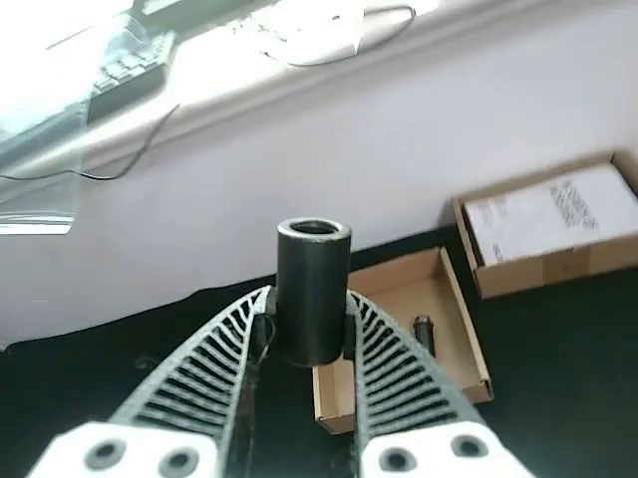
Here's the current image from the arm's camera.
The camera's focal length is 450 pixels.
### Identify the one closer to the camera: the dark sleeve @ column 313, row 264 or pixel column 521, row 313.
The dark sleeve @ column 313, row 264

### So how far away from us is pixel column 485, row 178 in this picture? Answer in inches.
Approx. 19.7 in

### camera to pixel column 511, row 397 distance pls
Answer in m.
Approx. 0.390 m

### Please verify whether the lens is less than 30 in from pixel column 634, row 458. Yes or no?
Yes

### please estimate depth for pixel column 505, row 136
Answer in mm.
Approx. 465 mm

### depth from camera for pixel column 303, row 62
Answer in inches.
Approx. 15.4 in

